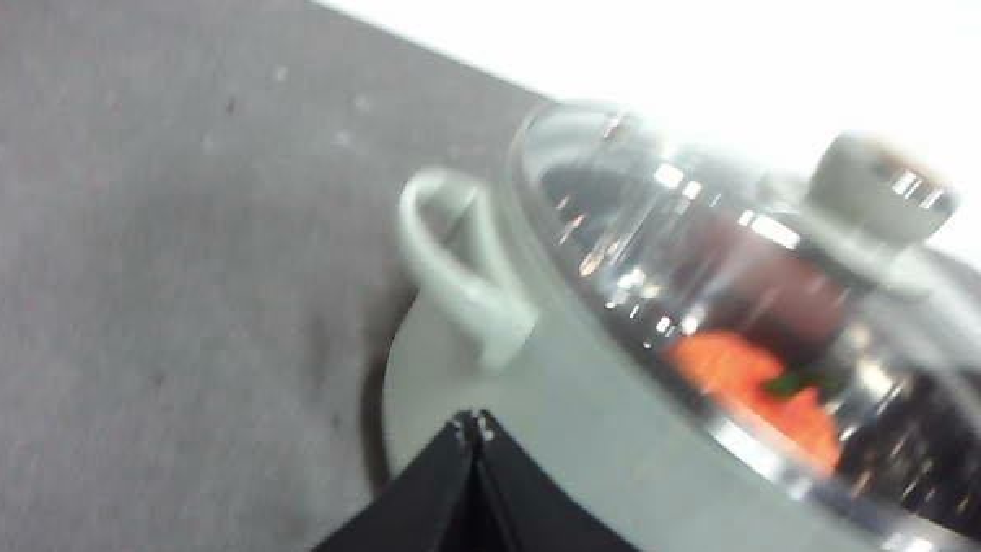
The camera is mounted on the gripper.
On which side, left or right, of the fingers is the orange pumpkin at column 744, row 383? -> right
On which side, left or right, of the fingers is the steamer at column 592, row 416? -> right
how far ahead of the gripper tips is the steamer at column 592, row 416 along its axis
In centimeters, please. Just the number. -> 7
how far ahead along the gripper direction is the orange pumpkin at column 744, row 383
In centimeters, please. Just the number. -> 15
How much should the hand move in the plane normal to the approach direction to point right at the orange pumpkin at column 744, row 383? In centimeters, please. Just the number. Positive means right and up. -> (11, -7)
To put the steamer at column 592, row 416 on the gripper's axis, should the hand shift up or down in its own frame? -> down
